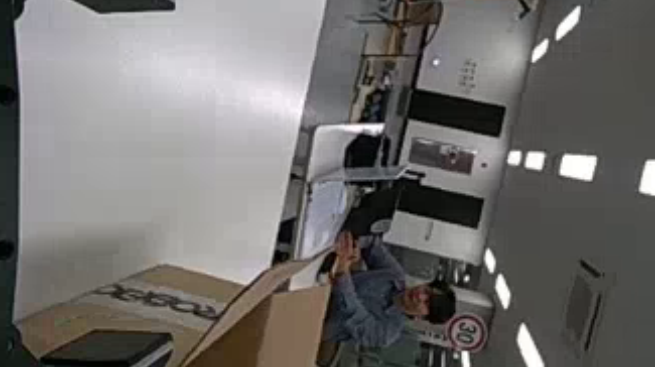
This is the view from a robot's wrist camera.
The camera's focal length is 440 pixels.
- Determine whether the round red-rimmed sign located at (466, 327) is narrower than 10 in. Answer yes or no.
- no
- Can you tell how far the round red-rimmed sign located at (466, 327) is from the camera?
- 488.6 cm
